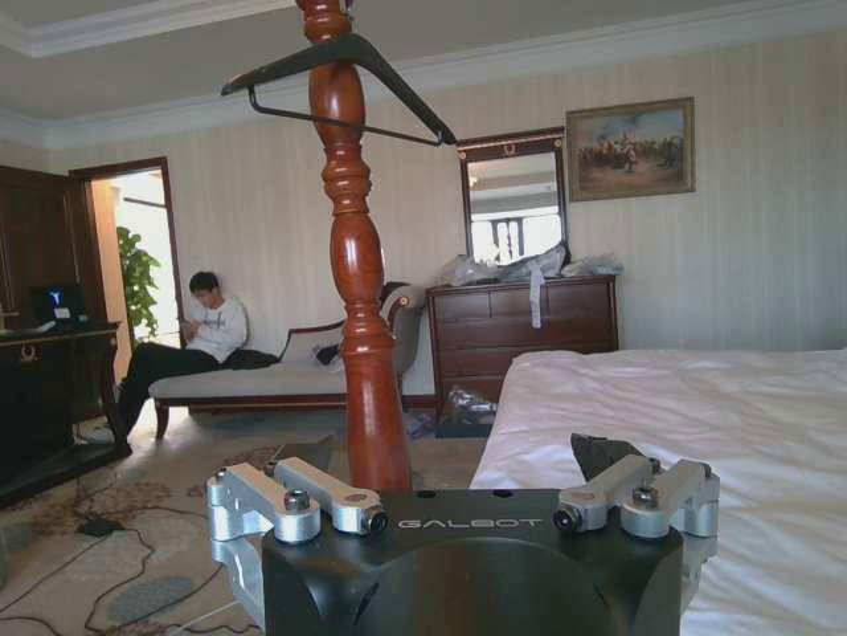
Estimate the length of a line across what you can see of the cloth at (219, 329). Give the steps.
Physical size ~ 34.5 cm
Opposite edges: (199, 329), (246, 329)
Size in pixels = 246 - 199 = 47 px
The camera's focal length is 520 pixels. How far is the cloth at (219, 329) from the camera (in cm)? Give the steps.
Depth = focal length * physical size / size in pixels = 520 * 34.5 / 47 = 381.7 cm
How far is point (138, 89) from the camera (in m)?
3.84
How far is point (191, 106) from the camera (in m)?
4.14
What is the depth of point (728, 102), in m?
3.38
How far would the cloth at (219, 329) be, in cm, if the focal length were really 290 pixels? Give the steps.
Depth = focal length * physical size / size in pixels = 290 * 34.5 / 47 = 212.9 cm
